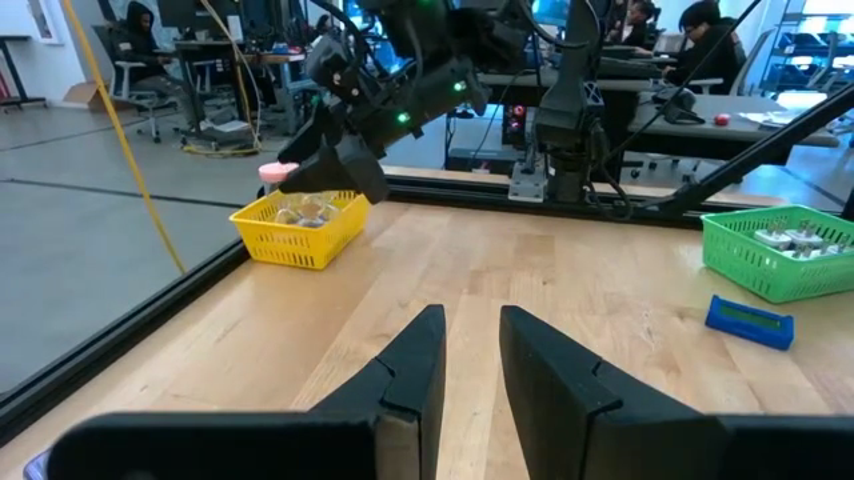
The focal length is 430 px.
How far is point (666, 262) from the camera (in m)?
0.50
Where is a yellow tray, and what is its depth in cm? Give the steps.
Position in the image: (280, 244)
Endpoints: (238, 230), (362, 230)
Size in the image = 362 − 238 = 124 px
True size ≈ 14.6 cm
Depth = focal length × true size ÷ size in the image = 430 × 14.6 ÷ 124 = 50.6 cm
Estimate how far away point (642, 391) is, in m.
0.06
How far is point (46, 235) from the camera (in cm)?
245.1
